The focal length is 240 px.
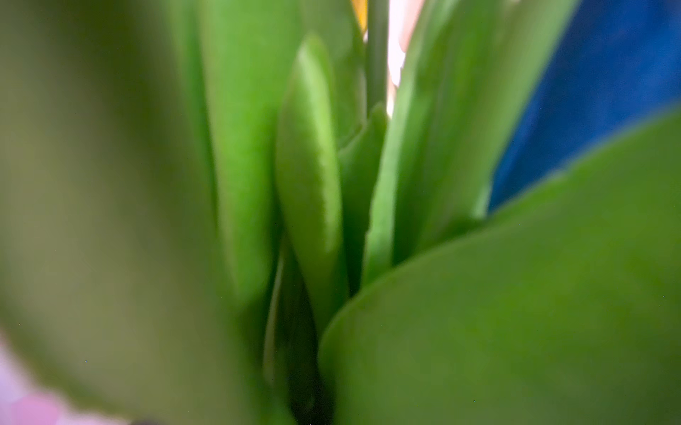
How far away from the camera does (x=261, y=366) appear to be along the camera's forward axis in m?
0.074

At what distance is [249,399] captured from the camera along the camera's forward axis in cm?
6.3

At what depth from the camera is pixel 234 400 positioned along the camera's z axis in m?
0.061

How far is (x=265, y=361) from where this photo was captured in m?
0.077

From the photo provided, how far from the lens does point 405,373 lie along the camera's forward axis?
0.172 feet
